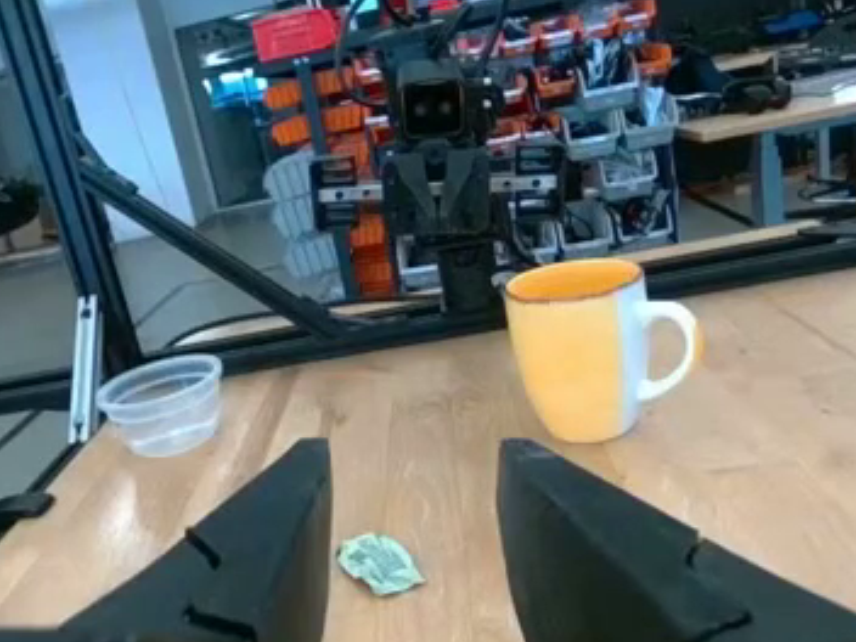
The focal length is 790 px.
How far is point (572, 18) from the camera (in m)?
2.256
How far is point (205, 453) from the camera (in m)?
0.623
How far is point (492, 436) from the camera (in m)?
0.544
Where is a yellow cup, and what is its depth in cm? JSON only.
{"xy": [582, 310], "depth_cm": 46.2}
